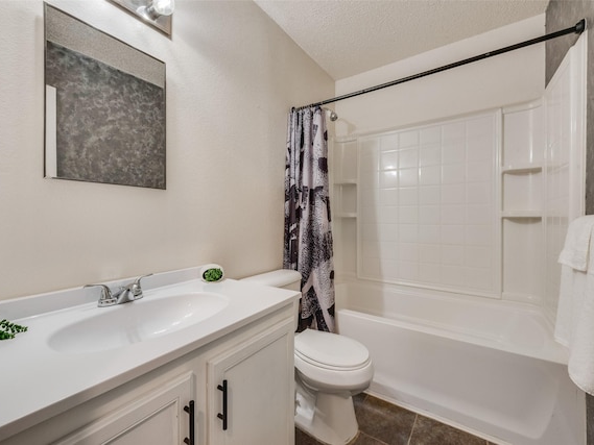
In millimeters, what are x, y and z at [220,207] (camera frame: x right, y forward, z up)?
(-419, 1400, 79)

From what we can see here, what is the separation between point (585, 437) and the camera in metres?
1.19

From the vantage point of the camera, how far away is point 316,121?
184 centimetres

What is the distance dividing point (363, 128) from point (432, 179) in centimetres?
77

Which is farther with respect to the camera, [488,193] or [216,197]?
[488,193]

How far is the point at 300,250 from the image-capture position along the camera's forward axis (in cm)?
181

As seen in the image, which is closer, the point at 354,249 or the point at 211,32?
the point at 211,32

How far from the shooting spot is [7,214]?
731mm

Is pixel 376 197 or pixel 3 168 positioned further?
pixel 376 197

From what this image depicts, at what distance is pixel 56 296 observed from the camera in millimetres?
803

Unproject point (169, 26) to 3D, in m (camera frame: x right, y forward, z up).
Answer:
(-0.57, 1.14, 0.88)

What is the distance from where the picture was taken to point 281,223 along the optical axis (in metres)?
1.86

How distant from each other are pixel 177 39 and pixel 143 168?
648 millimetres

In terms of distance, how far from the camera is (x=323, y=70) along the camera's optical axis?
2.35m

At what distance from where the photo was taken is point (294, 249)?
71.9 inches

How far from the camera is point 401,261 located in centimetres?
234

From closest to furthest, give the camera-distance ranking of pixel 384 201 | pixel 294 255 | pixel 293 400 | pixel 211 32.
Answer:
pixel 293 400, pixel 211 32, pixel 294 255, pixel 384 201

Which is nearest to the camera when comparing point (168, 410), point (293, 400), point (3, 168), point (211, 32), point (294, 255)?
point (168, 410)

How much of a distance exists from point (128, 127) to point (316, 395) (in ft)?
5.33

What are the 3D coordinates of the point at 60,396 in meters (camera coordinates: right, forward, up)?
(-0.40, 0.42, -0.30)

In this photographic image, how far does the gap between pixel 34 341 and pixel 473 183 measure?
252 centimetres

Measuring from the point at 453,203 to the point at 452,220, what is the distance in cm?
13

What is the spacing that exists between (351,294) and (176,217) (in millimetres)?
1868
